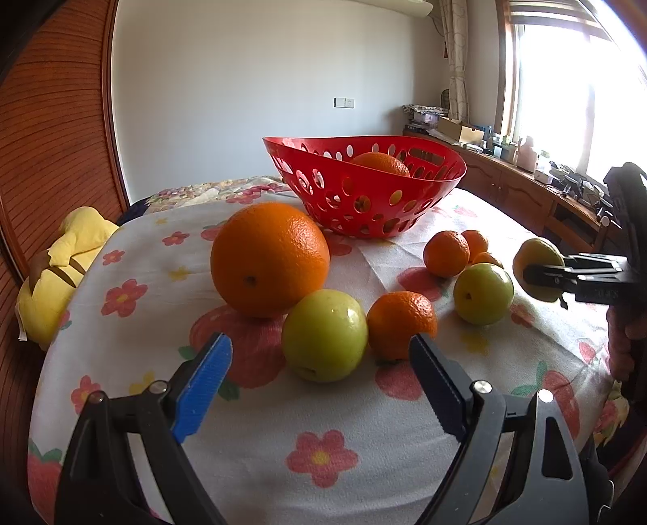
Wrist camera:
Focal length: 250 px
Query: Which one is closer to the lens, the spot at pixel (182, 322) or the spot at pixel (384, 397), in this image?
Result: spot at pixel (384, 397)
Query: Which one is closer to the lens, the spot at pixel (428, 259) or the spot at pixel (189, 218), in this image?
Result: spot at pixel (428, 259)
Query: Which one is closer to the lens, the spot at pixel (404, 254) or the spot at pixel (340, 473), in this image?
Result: spot at pixel (340, 473)
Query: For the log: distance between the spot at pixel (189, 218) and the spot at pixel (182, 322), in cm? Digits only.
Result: 20.0
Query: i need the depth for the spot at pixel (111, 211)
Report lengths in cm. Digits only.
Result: 77.1
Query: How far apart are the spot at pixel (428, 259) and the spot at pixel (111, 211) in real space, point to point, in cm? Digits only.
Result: 118.3
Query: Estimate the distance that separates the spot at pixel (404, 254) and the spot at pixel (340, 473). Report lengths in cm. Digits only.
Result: 21.5
